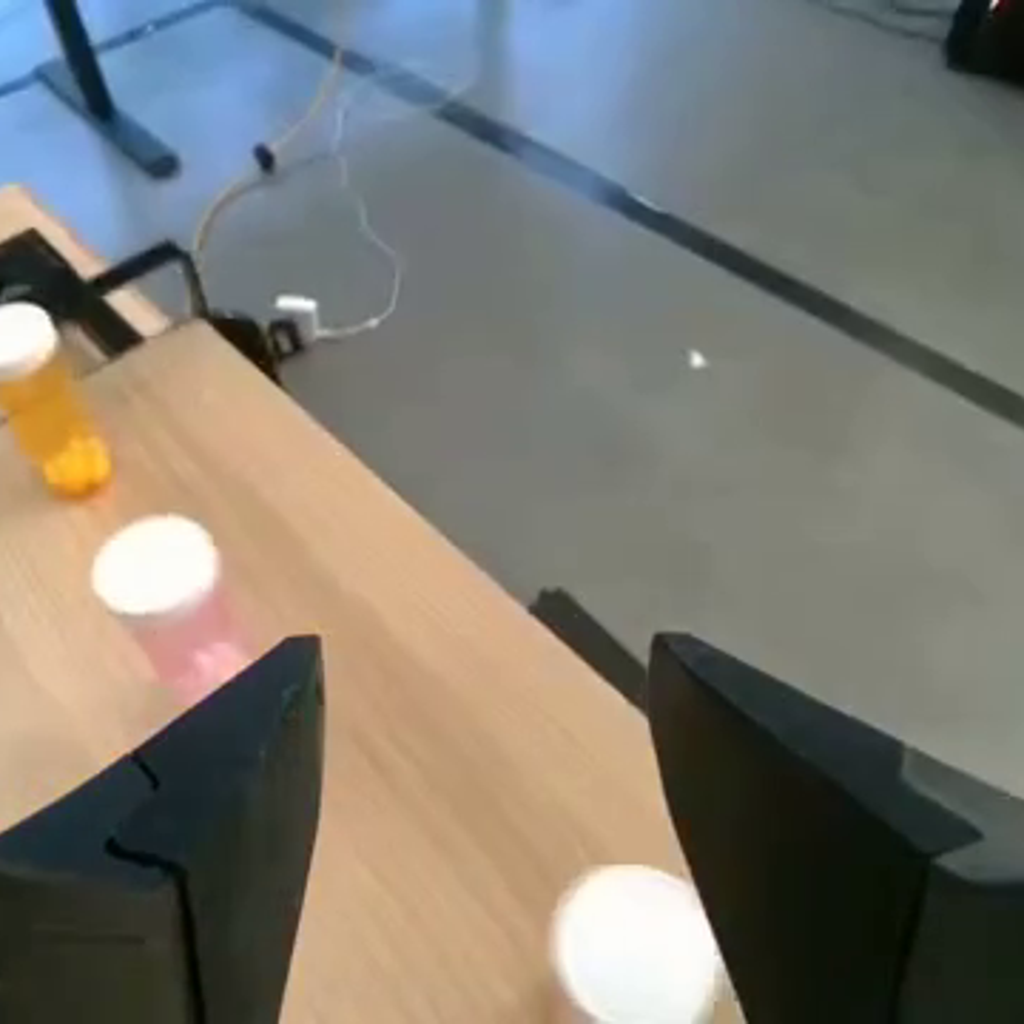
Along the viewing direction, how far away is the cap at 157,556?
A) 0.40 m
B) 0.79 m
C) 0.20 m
C
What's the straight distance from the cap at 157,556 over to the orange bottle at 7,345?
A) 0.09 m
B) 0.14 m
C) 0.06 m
A
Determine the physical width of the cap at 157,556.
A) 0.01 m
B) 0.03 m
B
